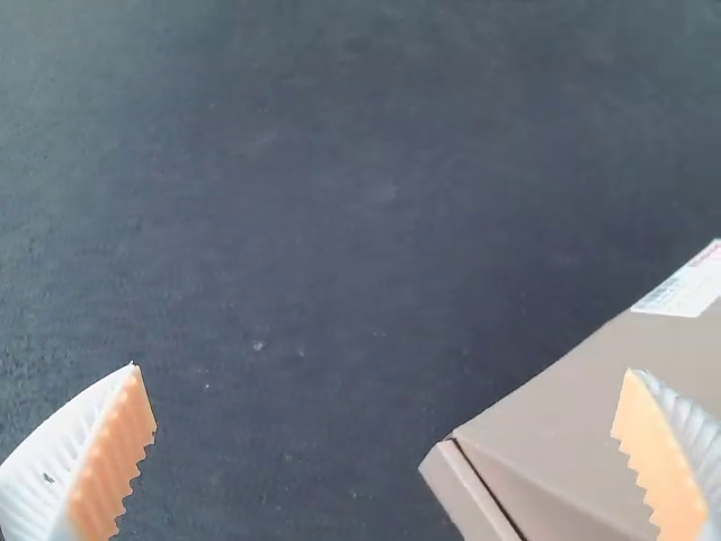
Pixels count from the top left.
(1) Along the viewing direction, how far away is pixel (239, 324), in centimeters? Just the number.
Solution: 33.4
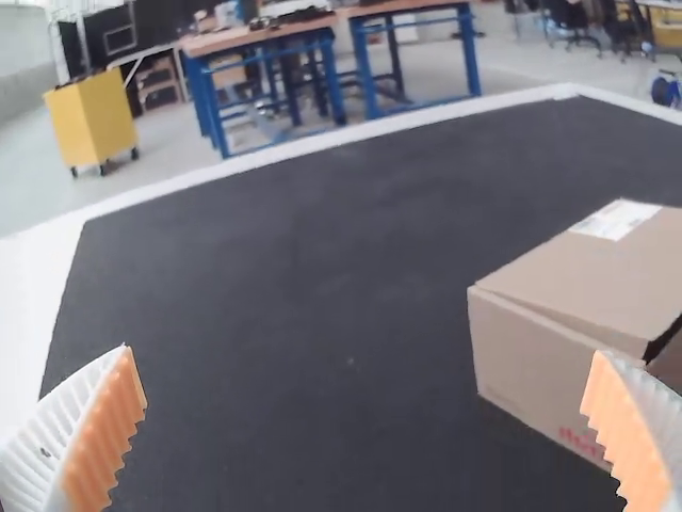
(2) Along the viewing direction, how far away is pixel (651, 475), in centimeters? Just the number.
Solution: 8.7
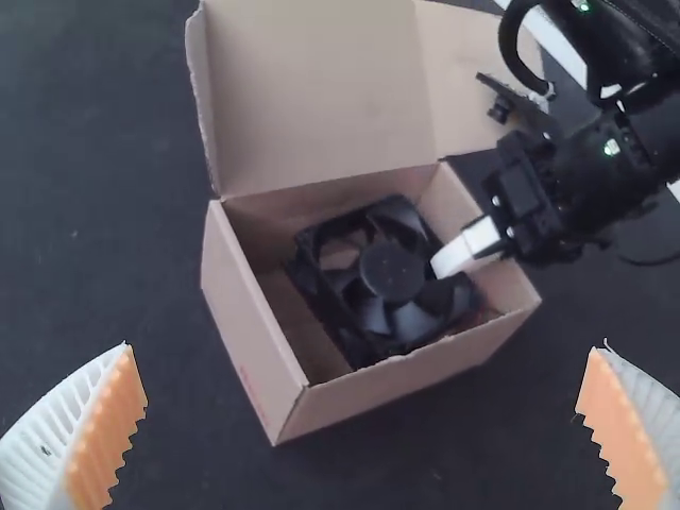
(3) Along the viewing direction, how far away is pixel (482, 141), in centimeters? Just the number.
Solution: 38.7
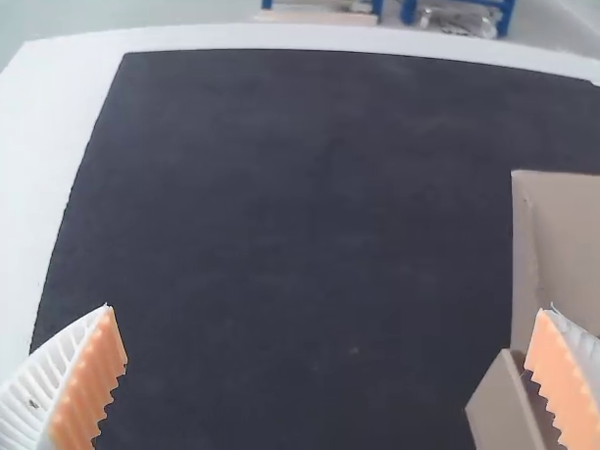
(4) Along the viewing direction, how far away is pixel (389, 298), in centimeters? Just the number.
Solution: 49.5
